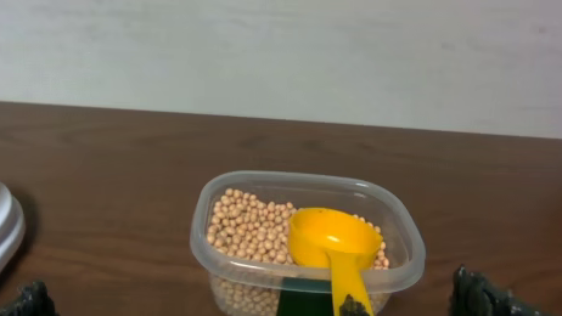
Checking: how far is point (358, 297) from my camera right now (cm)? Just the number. 21.9
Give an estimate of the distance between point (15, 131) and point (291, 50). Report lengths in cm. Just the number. 40.0
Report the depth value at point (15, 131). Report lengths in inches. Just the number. 19.8
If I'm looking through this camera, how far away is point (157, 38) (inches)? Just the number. 21.9
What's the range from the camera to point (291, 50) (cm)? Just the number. 58.4
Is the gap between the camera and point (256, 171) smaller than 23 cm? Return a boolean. false
